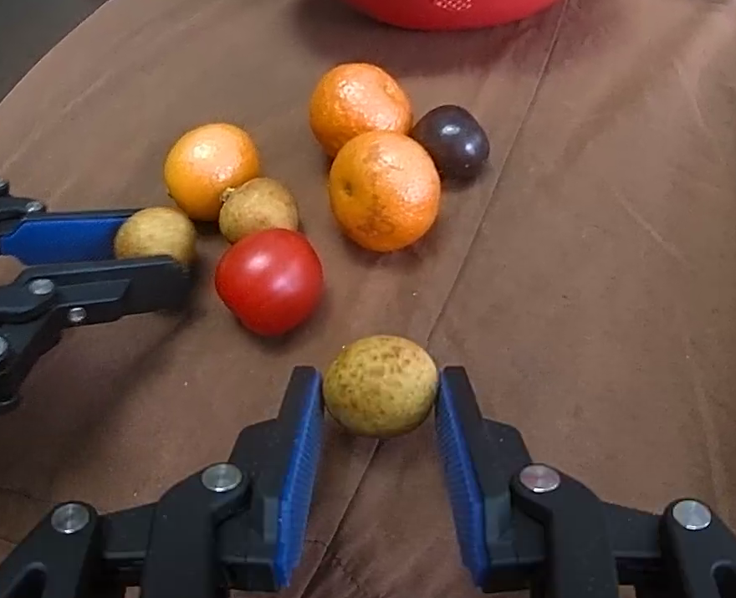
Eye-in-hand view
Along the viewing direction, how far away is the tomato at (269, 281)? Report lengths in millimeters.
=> 145 mm
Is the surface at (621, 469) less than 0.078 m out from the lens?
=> No
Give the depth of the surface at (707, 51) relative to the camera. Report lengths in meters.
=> 0.196 m
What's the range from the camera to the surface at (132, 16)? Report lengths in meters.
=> 0.335 m
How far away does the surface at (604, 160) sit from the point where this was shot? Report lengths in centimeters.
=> 17.4 cm
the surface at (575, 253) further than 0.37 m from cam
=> No
